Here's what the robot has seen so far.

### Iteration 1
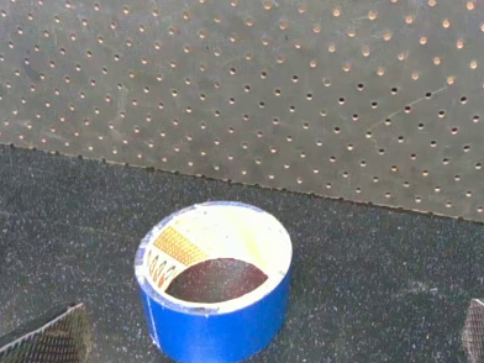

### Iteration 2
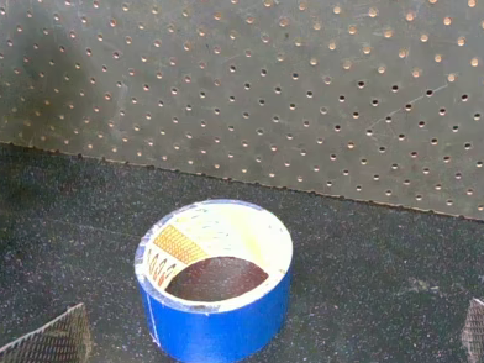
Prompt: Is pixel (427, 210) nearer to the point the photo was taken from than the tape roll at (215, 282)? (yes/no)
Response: No

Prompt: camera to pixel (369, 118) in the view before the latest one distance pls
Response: Maybe 0.310 m.

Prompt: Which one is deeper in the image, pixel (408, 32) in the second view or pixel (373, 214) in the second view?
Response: Pixel (373, 214) in the second view lies farther out.

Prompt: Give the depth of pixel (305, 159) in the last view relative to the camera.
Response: Close to 0.343 m.

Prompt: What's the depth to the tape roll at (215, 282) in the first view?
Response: It's 0.277 m away.

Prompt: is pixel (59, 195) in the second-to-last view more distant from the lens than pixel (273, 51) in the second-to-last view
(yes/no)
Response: Yes

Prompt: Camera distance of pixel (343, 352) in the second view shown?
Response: It's about 0.230 m away.

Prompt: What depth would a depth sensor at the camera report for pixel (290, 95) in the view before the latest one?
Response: Estimated at 0.321 m.

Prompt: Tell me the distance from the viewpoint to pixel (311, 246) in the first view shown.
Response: About 0.305 m from the camera.

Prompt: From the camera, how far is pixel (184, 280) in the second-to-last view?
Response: Approximately 0.279 m.

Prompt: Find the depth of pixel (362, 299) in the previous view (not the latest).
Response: The camera is 0.263 m from pixel (362, 299) in the previous view (not the latest).

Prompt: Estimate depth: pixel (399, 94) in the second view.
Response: I'd estimate 0.294 m.

